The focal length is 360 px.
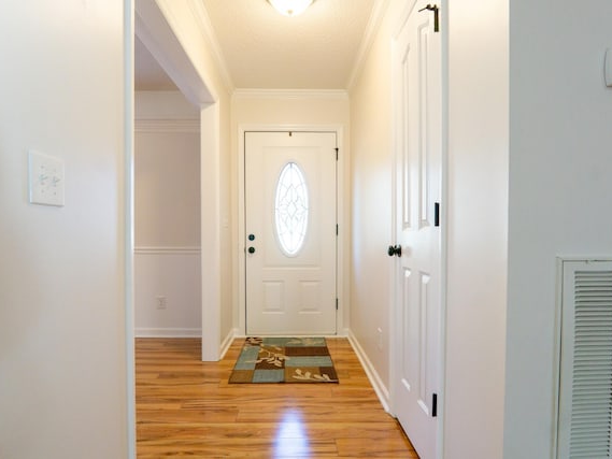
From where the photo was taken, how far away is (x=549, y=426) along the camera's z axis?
3.43 feet

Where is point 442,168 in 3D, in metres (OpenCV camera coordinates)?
(0.54, -0.24, 1.44)

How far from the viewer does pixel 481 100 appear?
46.2 inches

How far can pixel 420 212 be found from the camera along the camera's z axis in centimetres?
177

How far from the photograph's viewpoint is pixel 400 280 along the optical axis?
208 centimetres

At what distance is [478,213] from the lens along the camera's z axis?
119 centimetres

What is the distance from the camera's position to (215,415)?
7.15 ft

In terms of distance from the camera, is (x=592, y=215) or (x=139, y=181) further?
(x=139, y=181)

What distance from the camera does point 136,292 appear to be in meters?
3.79

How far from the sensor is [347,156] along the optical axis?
3.87 metres

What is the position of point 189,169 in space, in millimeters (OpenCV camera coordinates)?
(-1221, -633, 3784)

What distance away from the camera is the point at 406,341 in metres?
1.96

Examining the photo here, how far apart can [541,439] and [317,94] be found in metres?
3.48

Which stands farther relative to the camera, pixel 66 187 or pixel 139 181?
pixel 139 181

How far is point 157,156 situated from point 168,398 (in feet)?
7.93

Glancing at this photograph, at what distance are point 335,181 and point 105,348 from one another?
2999 millimetres

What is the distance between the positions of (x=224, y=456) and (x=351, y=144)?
299cm

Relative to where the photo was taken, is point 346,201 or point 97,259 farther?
point 346,201

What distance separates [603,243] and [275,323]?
320 cm

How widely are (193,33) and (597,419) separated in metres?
2.71

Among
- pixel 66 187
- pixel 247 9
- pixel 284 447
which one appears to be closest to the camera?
pixel 66 187

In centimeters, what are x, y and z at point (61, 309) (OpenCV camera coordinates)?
(-66, 22, 97)

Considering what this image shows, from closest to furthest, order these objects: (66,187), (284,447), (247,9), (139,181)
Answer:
1. (66,187)
2. (284,447)
3. (247,9)
4. (139,181)
